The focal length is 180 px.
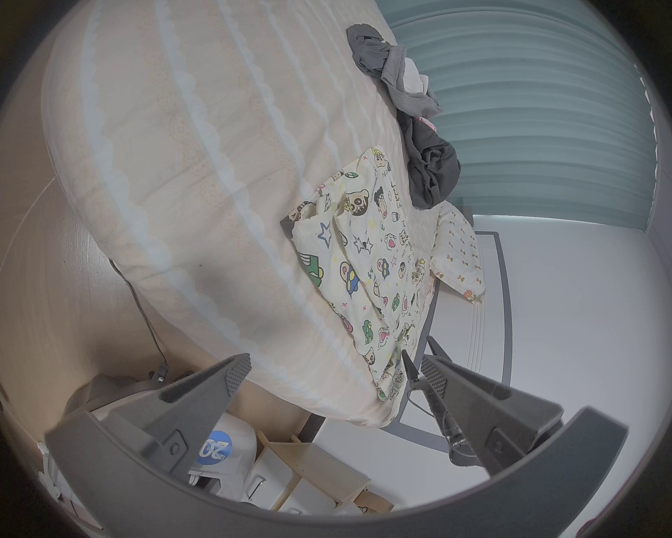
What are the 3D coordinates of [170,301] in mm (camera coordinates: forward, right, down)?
(111, -130, 25)

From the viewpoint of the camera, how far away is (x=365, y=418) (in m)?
0.389

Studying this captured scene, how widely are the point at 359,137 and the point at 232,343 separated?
349mm

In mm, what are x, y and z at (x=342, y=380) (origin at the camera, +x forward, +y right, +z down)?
(280, 11, 190)

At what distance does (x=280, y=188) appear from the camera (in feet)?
0.540

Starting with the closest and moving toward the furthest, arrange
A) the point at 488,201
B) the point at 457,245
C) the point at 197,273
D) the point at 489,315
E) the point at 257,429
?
the point at 197,273
the point at 257,429
the point at 489,315
the point at 457,245
the point at 488,201

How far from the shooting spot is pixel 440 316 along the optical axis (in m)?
0.891

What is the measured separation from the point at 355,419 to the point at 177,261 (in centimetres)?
47.8

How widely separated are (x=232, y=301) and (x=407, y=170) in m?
0.591

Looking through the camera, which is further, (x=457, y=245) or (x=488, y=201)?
(x=488, y=201)

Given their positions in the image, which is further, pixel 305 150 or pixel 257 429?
pixel 257 429

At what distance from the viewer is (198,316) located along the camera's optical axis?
0.411ft

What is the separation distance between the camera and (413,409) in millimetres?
623

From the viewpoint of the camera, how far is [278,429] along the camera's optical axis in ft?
2.246

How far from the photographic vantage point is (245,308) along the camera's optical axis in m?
0.150

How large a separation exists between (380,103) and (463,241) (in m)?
0.968

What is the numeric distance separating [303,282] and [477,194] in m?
1.870

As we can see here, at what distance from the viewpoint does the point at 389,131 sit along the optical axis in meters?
0.386

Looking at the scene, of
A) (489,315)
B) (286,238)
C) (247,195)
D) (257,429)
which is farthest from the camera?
(489,315)

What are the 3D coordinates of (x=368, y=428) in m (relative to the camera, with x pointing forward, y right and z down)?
(0.626, 0.140, 0.696)

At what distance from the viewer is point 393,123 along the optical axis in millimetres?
416

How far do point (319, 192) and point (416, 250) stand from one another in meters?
0.461

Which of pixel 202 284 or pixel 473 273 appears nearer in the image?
pixel 202 284
